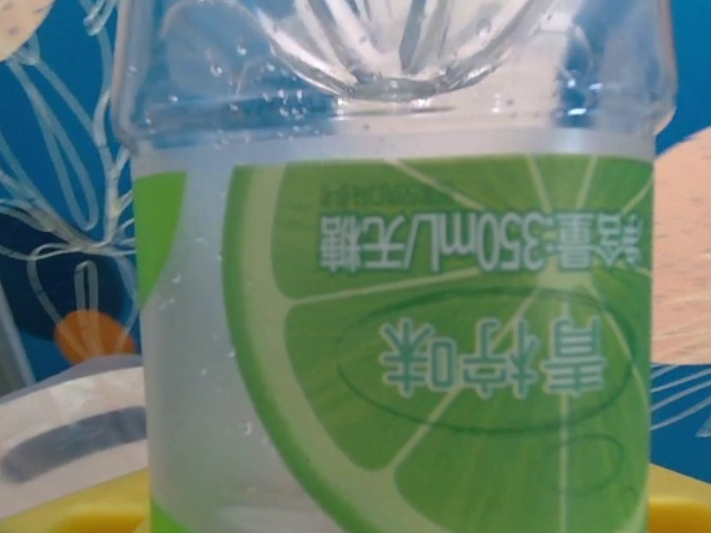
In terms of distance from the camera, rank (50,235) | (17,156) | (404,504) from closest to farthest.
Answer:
(404,504) → (17,156) → (50,235)

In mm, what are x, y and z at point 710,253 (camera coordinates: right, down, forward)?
(218, -8, 328)

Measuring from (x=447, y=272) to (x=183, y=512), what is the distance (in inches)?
1.43

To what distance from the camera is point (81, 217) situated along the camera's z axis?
1.223 ft

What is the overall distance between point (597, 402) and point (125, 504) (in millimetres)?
59

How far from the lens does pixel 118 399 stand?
0.337 meters

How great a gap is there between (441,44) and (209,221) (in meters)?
0.031

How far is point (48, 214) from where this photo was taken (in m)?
0.375

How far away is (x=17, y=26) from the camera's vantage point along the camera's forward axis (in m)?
0.320

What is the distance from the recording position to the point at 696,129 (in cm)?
29.6

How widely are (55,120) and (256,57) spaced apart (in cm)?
33.6

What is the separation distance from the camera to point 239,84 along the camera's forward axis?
6.1cm

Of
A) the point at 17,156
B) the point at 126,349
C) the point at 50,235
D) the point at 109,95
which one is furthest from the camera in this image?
the point at 126,349

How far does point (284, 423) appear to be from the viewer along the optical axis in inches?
2.13

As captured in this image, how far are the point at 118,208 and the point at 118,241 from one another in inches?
0.95

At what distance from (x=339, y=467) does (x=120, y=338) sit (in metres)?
0.404

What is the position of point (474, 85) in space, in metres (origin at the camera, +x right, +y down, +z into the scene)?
(0.012, -0.019, 0.057)

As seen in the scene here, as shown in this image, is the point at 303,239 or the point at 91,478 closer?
the point at 303,239

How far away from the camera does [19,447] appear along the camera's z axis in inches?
12.44

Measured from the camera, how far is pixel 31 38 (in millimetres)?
322

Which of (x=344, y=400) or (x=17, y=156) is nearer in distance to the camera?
(x=344, y=400)

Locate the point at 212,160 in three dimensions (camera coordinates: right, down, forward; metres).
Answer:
(-0.014, -0.011, 0.057)
